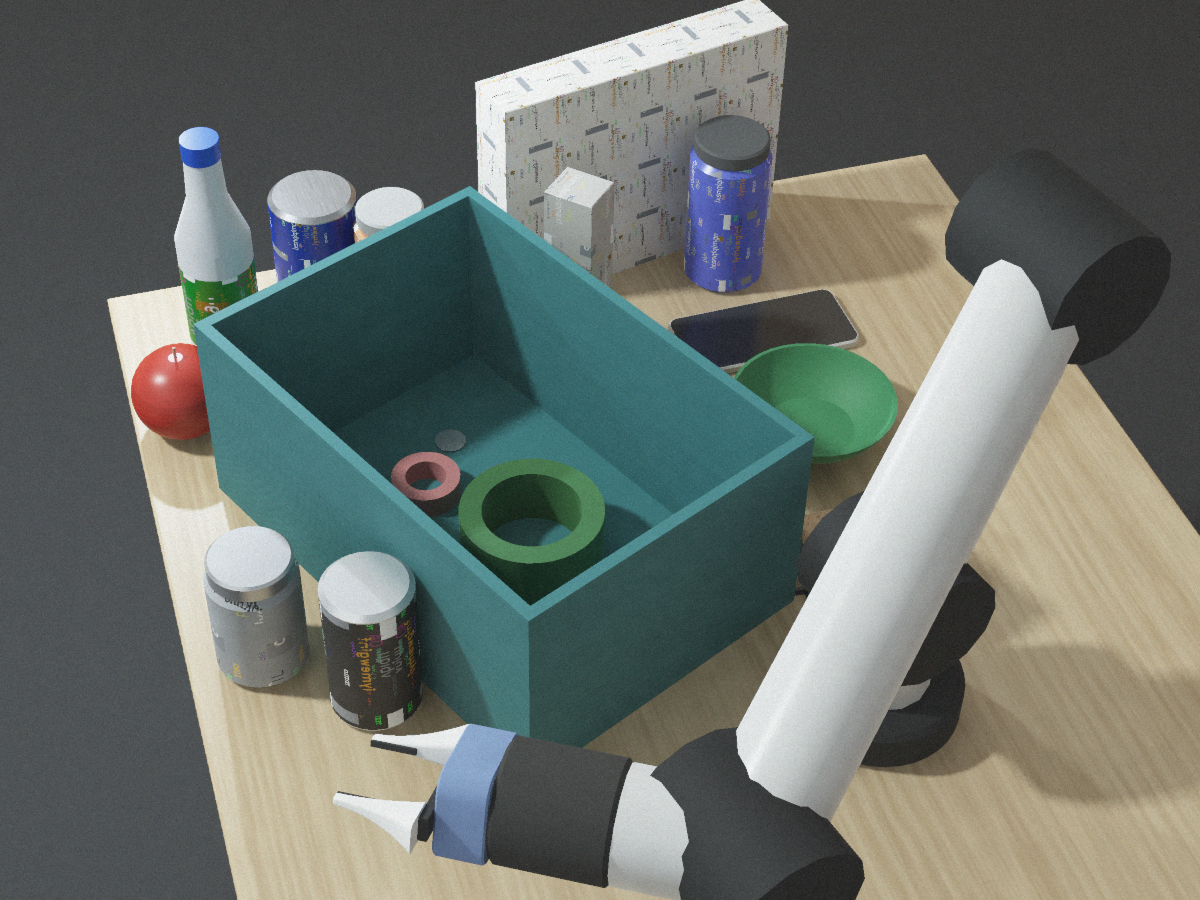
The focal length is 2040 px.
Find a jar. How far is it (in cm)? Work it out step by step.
Position in the image: (727, 203)
Edges: (723, 292), (733, 115)
Size in pixels = √((733 − 723)² + (292 − 115)²) = 177 px
Real size ≈ 15.6 cm
Depth = focal length × real size / size in pixels = 2040 × 15.6 / 177 = 179.8 cm
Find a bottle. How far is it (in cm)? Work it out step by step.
Position in the image: (210, 234)
Edges: (174, 239), (249, 228)
Size in pixels = √((249 − 174)² + (239 − 228)²) = 76 px
Real size ≈ 5.9 cm
Depth = focal length × real size / size in pixels = 2040 × 5.9 / 76 = 158.4 cm
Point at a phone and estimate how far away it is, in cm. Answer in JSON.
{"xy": [766, 328], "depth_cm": 175.0}
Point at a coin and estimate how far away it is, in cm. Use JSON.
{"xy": [450, 441], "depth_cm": 164.7}
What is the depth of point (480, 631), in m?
1.356
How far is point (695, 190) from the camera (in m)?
1.732
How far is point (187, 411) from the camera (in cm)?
160.5
